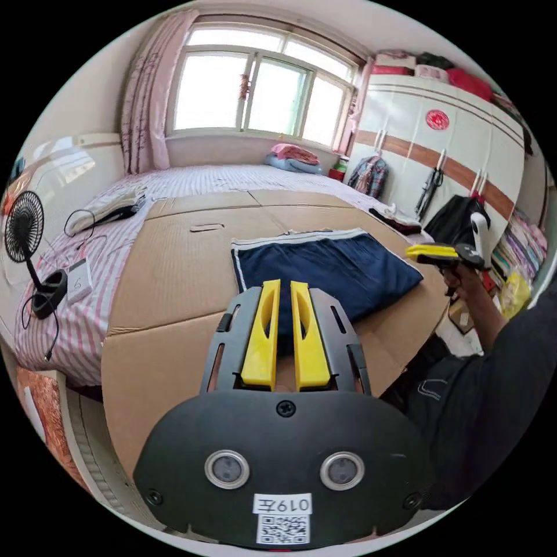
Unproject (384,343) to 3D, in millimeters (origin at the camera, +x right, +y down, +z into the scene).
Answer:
(269, 158, 361)

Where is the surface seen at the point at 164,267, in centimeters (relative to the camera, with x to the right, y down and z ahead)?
(-35.3, -4.5, 41.1)

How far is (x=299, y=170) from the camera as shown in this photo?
7.324 feet

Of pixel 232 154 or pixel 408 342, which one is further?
pixel 232 154

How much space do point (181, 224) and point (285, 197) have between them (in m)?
0.703

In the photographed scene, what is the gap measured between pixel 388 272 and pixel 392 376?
0.371 m

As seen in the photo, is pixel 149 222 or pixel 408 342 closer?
pixel 408 342

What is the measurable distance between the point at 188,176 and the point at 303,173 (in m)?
1.726

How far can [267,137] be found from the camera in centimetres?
221.7

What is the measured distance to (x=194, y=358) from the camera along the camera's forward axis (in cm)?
26.6

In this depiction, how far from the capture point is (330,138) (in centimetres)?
287.8

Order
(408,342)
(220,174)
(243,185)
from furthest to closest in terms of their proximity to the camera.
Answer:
(220,174) > (243,185) > (408,342)

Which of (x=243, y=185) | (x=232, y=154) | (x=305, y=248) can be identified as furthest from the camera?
(x=232, y=154)

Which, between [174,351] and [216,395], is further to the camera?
[174,351]

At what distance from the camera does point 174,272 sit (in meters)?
0.407

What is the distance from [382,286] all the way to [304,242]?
30.3 cm

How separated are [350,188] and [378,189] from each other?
846 mm

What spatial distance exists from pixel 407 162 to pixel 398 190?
0.545m

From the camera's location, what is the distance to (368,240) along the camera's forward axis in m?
0.682

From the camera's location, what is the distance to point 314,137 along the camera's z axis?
2.732 m

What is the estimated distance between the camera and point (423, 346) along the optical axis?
36.6 cm

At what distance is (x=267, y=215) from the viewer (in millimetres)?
757

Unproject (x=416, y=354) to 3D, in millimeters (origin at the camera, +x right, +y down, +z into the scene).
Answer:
(378, 203, 340)
